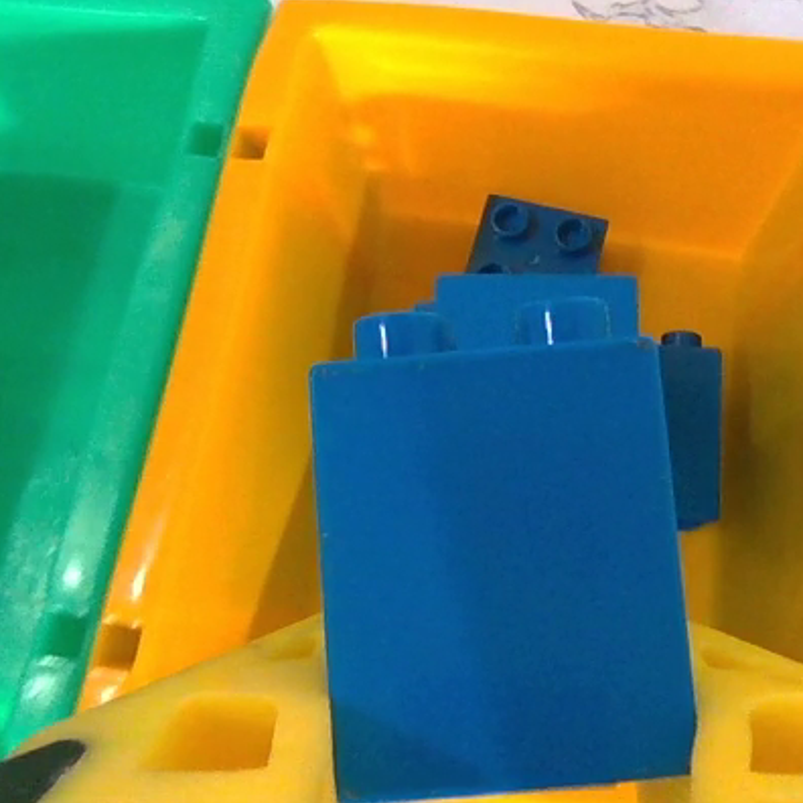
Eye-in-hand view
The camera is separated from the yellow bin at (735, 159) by 17.0 centimeters.
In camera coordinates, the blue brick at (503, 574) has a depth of 7.1 centimeters.
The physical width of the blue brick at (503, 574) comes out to 3.2 centimeters.
